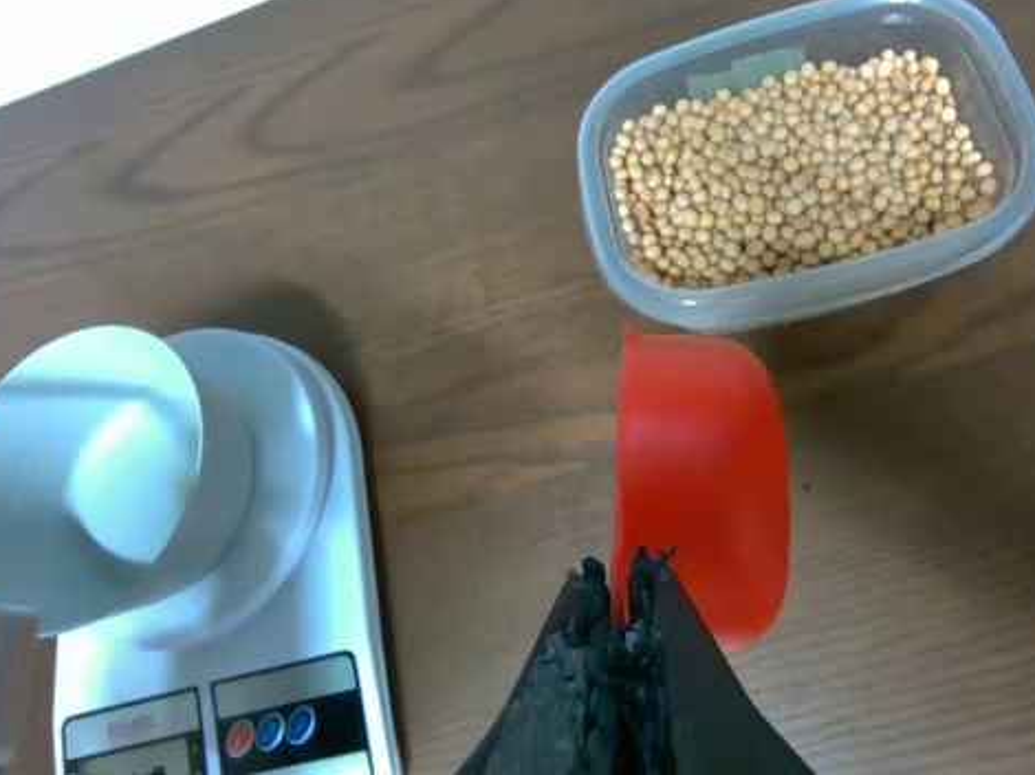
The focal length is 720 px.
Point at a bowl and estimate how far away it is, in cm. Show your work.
Position in the image: (895, 16)
Endpoints: (586, 224), (1031, 97)
Size in the image = √((1031 − 586)² + (224 − 97)²) = 463 px
Actual size ≈ 16.0 cm
Depth = focal length × actual size / size in the image = 720 × 16.0 / 463 = 24.9 cm
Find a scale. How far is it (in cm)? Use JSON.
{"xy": [223, 683], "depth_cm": 29.8}
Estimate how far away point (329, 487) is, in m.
0.306
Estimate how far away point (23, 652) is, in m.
0.191
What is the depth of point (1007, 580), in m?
0.266
